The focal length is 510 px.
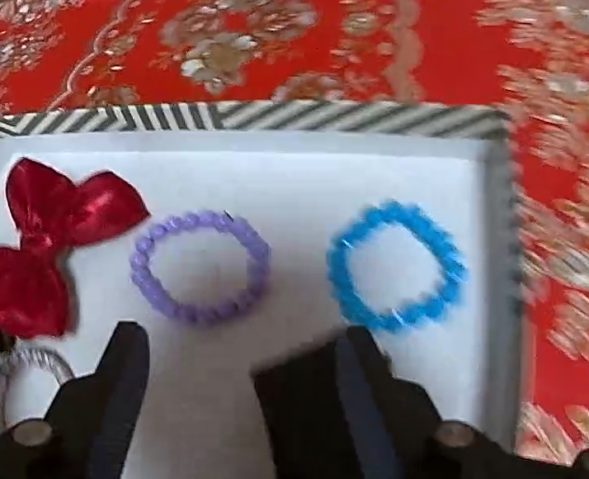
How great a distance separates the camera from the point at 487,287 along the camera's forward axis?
8.24 inches

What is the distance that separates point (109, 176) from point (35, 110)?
155 mm

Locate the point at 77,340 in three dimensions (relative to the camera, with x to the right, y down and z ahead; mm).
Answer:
(-107, 52, 232)

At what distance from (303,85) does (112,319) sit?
0.183 metres

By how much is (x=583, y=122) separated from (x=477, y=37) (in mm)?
100

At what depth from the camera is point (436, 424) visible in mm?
86

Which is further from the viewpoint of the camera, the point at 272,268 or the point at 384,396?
the point at 272,268

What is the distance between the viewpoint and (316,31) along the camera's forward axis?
0.343 meters

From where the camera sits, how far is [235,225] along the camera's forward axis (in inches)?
9.85

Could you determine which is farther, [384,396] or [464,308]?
[464,308]

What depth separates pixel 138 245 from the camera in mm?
253

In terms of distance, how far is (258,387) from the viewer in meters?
0.186

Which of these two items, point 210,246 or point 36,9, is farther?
point 36,9

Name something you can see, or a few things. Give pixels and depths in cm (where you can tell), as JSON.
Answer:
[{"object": "blue bead bracelet", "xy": [396, 265]}, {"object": "purple bead bracelet", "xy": [199, 253]}, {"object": "red bow", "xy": [44, 235], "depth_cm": 24.0}]

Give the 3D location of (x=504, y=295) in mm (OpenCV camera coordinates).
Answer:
(86, 23, 193)

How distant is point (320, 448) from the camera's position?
15.6 cm

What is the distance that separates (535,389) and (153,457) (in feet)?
0.525

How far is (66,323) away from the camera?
0.728 feet
